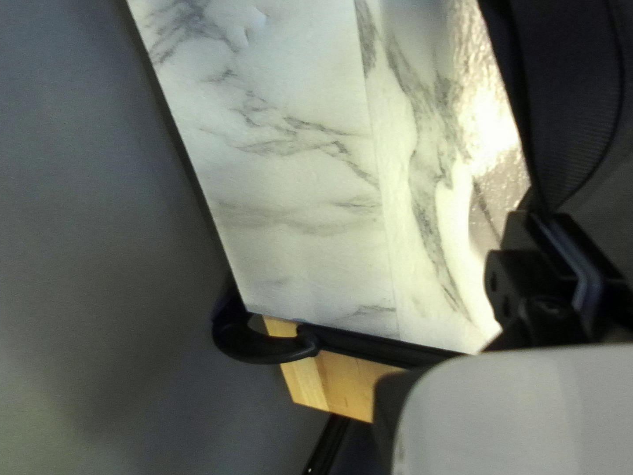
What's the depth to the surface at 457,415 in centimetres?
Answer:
6.7 cm
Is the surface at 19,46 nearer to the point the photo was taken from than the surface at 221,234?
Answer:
Yes
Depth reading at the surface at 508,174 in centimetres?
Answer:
27.7 cm
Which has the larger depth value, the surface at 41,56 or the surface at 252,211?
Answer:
The surface at 252,211
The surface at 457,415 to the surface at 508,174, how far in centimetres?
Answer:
23.8 cm
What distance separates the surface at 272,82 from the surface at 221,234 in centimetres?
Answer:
15.8 cm
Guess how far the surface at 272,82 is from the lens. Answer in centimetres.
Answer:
30.7 cm
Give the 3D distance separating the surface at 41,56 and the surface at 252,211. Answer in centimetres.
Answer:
16.9 cm
